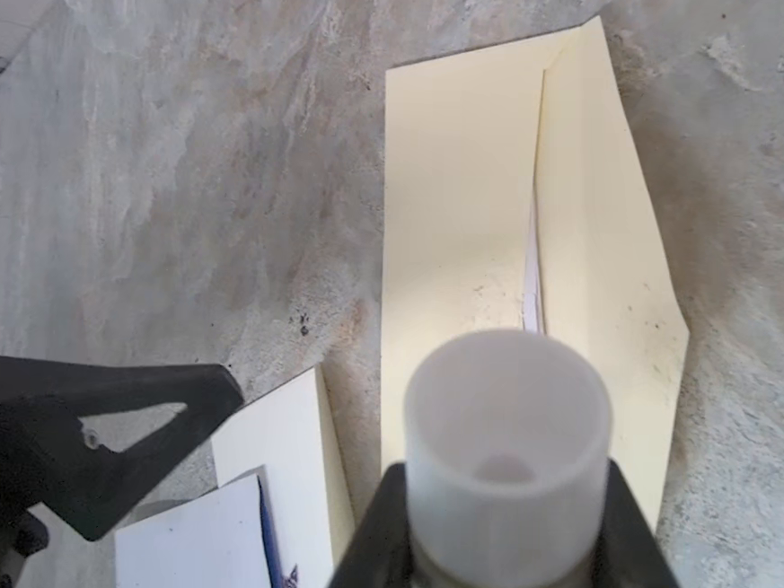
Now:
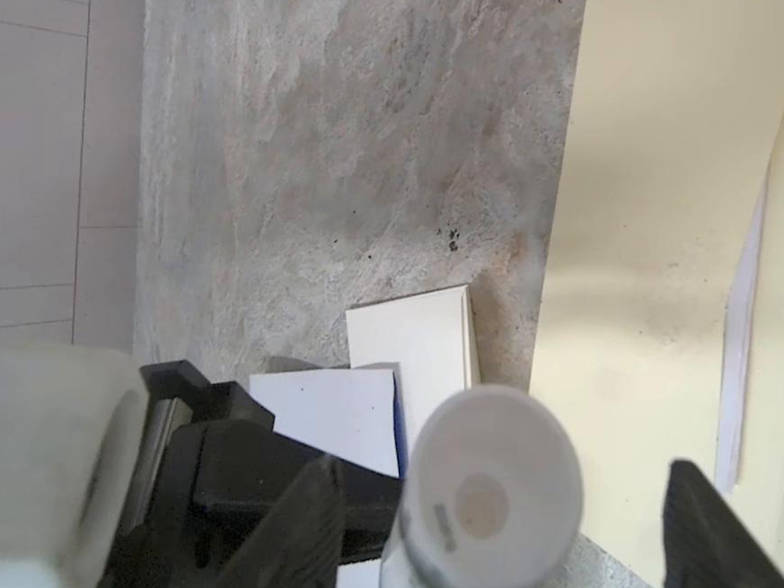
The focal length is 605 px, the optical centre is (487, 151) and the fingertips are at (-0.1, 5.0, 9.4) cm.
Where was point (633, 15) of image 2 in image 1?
[422, 87]
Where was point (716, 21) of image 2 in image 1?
[481, 79]
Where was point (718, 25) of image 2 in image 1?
[483, 82]
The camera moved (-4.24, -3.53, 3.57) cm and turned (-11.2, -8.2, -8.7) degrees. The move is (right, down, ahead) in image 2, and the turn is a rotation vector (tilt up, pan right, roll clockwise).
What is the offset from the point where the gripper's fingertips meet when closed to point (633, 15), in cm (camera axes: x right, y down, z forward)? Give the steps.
Match in image 1: (422, 87)
Lens distortion: small
Without the rotation = (422, 87) rotated by (11.2, 8.2, 8.7) degrees = (528, -39)
Parallax in x = 528 - 633 = -105 px
Pixels from centre = 528 - 487 = 41 px
Depth = (focal length * move right - pixels from centre * move ahead) / parallax = (605 * (-4.24) - 41 * 3.57) / (-105) = (-2565.2 - 146.37) / (-105) = -2711.57 / (-105) = 25.8 cm
Right of the camera: about 6.3 cm
Down from the camera: about -5.5 cm
Offset = (right, down, depth) - fingertips = (6.3, -5.5, 25.8) - (-0.1, 5.0, 9.4) = (6.4, -10.5, 16.4) cm
Between the fingers? no
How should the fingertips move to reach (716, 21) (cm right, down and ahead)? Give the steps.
Match in image 1: (481, 79)
Lens distortion: small
Without the rotation = (481, 79) rotated by (11.2, 8.2, 8.7) degrees = (591, -40)
Parallax in x = 591 - 716 = -125 px
Pixels from centre = 591 - 487 = 104 px
Depth = (focal length * move right - pixels from centre * move ahead) / parallax = (605 * (-4.24) - 104 * 3.57) / (-125) = (-2565.2 - 371.28) / (-125) = -2936.48 / (-125) = 23.5 cm
Right of the camera: about 8.9 cm
Down from the camera: about -4.7 cm
Offset = (right, down, depth) - fingertips = (8.9, -4.7, 23.5) - (-0.1, 5.0, 9.4) = (9.0, -9.7, 14.1) cm
Between the fingers? no
